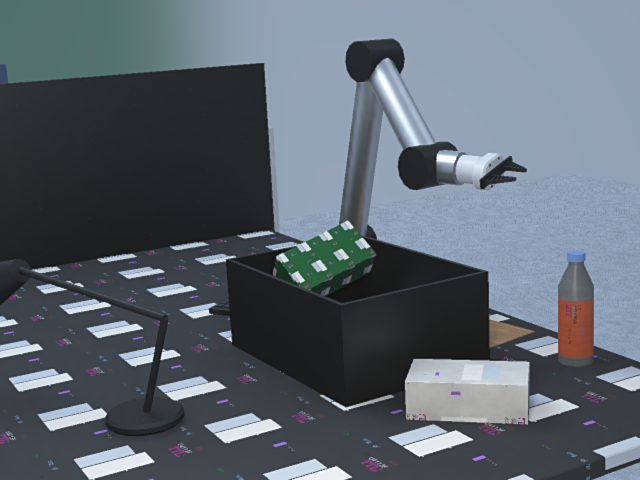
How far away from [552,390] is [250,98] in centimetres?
148.0

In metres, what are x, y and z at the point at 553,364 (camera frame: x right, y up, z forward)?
(0.404, -0.216, 1.760)

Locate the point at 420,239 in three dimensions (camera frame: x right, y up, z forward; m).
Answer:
(0.595, 0.003, 6.020)

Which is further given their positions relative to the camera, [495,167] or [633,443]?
[495,167]

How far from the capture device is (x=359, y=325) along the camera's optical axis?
5.271 ft

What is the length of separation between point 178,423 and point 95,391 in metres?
0.23

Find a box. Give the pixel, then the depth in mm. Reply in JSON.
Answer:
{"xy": [468, 391], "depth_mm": 1527}

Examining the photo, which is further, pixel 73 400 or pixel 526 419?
pixel 73 400

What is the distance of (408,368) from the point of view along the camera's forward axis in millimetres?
1674

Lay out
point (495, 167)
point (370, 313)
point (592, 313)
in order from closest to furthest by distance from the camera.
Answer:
point (370, 313) < point (592, 313) < point (495, 167)

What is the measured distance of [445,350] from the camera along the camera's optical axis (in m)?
1.71

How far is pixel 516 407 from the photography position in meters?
1.52

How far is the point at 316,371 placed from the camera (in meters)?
1.68

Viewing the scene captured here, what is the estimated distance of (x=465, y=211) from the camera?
6.75 metres

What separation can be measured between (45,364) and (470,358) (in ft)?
2.58

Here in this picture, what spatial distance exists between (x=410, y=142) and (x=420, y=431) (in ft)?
2.10

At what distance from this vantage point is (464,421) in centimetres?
153.9

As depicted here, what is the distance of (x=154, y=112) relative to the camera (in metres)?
2.72
